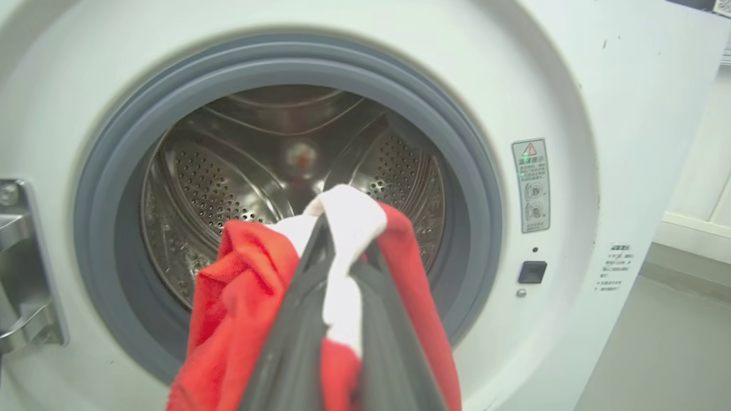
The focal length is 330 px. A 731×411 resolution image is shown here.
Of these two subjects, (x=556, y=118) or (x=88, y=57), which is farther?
(x=556, y=118)

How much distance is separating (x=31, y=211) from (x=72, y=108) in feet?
0.272

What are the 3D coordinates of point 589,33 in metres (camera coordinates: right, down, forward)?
(0.147, -0.113, 0.218)

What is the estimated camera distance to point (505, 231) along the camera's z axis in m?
0.289

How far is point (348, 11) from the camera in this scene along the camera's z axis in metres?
0.205

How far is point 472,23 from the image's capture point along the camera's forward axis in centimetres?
21.7

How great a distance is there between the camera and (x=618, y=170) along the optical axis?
10.21 inches

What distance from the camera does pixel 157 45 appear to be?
0.643ft

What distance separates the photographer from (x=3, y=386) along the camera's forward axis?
0.242 m

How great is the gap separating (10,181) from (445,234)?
1.163 feet

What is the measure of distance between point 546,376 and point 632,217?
6.87 inches

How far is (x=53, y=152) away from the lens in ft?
0.683

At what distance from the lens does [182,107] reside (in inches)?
8.26

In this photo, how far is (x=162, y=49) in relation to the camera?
0.197m

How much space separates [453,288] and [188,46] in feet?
0.941

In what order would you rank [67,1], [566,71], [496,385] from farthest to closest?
[496,385]
[566,71]
[67,1]

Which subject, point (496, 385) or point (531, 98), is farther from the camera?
point (496, 385)

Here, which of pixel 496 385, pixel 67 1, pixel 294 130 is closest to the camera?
pixel 67 1

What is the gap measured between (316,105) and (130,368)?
0.457m

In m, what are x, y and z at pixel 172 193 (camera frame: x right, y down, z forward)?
(-0.363, -0.022, 0.604)

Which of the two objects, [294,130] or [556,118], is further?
[294,130]

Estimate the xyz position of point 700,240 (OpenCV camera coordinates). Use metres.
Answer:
(1.688, 0.179, 1.680)

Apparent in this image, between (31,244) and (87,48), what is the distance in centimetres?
14.9
